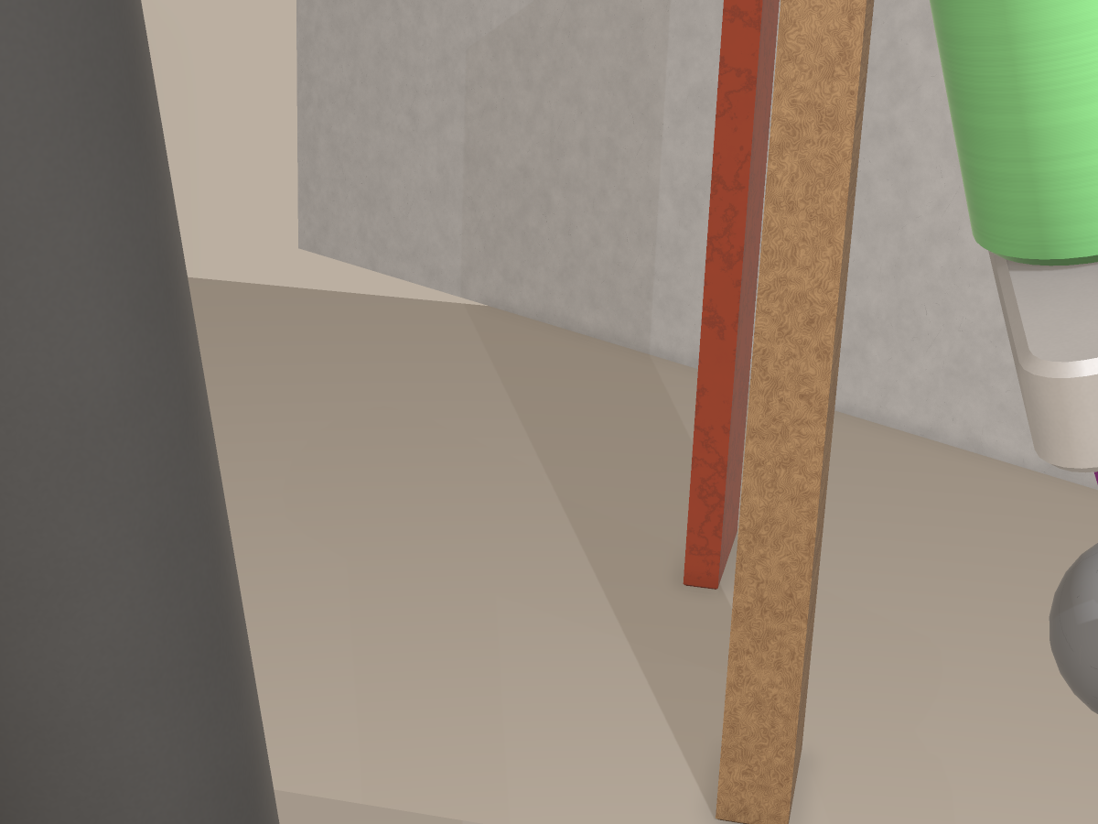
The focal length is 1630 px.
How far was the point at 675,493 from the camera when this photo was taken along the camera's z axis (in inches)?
135.78

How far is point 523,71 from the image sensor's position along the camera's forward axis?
4627 millimetres

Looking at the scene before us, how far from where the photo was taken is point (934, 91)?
367.9cm

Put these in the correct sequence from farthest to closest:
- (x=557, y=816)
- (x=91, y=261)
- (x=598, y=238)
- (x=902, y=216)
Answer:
(x=598, y=238), (x=902, y=216), (x=557, y=816), (x=91, y=261)

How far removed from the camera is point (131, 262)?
20.2 centimetres

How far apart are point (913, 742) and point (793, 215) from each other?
920 mm

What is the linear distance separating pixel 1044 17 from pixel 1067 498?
3.320m

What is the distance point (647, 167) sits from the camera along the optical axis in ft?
14.281

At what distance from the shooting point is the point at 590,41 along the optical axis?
441.8cm

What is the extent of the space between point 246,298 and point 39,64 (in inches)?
189.01

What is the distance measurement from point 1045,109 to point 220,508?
22.4 centimetres

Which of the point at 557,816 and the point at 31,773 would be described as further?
the point at 557,816

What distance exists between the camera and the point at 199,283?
5.053m

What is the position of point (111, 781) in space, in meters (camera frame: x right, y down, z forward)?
(-0.058, 0.049, 0.217)

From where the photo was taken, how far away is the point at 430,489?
3.413 metres

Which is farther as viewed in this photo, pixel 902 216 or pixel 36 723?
pixel 902 216

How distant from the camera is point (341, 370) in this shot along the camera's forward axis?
13.833 feet

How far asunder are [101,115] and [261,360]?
4.142 m

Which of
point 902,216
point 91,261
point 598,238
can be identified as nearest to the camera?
point 91,261

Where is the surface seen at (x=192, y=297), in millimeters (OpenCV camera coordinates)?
(-1066, -343, 4886)

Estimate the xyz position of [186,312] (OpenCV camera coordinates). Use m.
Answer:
(-0.048, -0.013, 0.218)

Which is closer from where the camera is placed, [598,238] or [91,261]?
[91,261]

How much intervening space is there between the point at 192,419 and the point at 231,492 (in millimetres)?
3196
